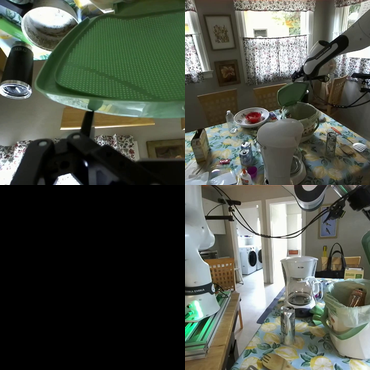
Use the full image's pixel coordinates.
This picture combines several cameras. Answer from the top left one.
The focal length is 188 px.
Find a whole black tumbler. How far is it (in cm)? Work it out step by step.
Location: (18, 67)
Edges: (13, 98), (27, 44)
Apparent span = √((27 - 13)² + (98 - 44)²) = 56 px
Actual span ≈ 19.0 cm
Depth = focal length · actual span / apparent span = 188 · 19.0 / 56 = 63.8 cm
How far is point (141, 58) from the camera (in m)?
0.21
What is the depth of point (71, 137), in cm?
11.4
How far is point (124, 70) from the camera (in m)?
0.20
